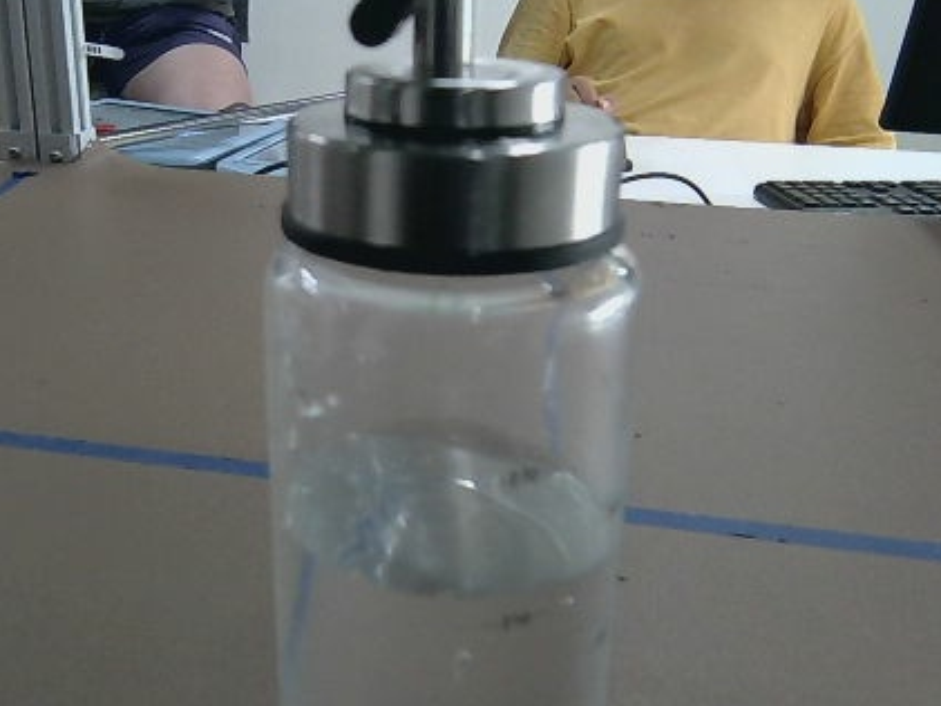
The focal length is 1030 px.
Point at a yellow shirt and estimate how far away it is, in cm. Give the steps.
Location: (705, 41)
Edges: (512, 20), (867, 41)
Apparent size = √((867 - 512)² + (41 - 20)²) = 356 px
Physical size ≈ 52.2 cm
Distance from the camera = focal length · physical size / apparent size = 1030 · 52.2 / 356 = 151.0 cm
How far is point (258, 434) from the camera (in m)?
0.403
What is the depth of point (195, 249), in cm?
60.6
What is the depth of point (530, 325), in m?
0.146
